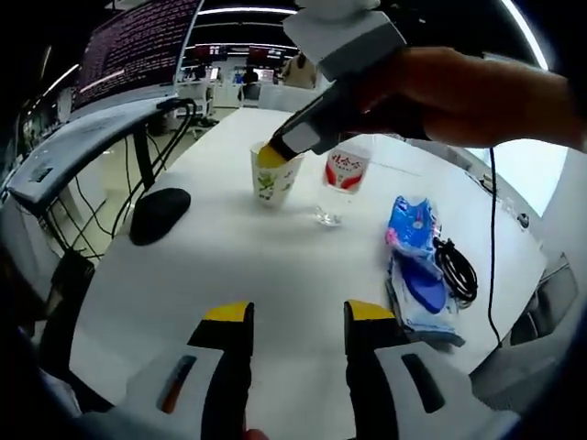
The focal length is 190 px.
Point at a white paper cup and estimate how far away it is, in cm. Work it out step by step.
Position in the image: (271, 182)
Endpoints: (252, 170), (292, 183)
Apparent span = sqrt((292 - 252)^2 + (183 - 170)^2) = 42 px
Actual span: about 5.7 cm
Depth = focal length * actual span / apparent span = 190 * 5.7 / 42 = 25.8 cm
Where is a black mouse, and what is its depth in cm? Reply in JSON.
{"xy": [160, 210], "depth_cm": 19.5}
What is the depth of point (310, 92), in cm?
99.9
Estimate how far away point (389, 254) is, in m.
0.25
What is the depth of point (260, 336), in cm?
14.0
